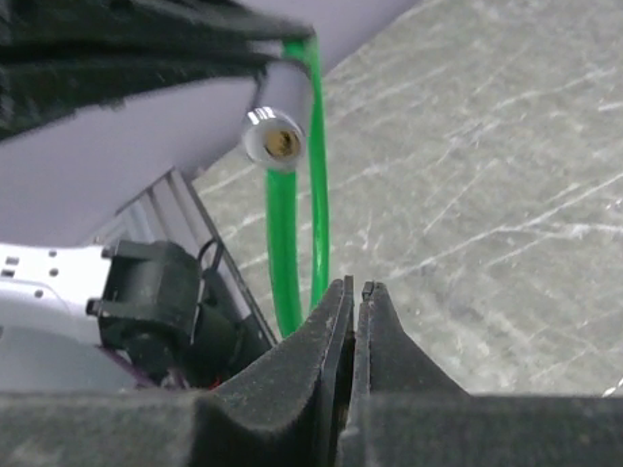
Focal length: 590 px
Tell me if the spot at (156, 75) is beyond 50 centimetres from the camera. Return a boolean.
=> false
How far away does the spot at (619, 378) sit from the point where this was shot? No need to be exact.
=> 39 centimetres
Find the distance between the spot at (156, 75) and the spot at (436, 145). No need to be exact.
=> 40 centimetres
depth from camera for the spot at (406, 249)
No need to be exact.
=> 53 centimetres
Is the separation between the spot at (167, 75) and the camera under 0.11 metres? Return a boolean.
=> false
